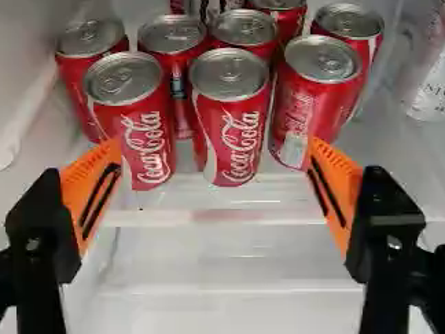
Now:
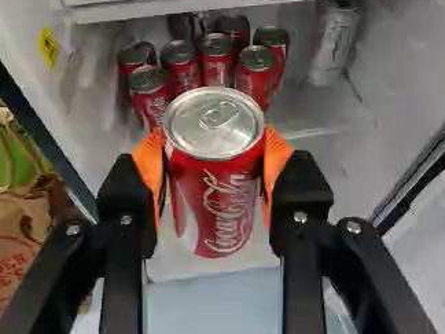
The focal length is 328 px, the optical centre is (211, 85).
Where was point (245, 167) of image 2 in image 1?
moved
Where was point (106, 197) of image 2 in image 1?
moved
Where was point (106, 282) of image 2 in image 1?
on the gripper
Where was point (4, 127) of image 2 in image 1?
out of view
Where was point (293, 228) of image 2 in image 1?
on the gripper
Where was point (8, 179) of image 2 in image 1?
out of view
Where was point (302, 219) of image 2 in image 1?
on the gripper
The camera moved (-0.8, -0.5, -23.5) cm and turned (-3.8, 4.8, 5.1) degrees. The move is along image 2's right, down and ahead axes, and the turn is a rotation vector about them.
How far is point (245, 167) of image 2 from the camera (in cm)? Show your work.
Same point in image 1: it moved, so can't triangulate
Estimated depth ≈ 15.6 cm
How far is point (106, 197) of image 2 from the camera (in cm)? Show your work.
Same point in image 1: it moved, so can't triangulate
Estimated depth ≈ 12.4 cm
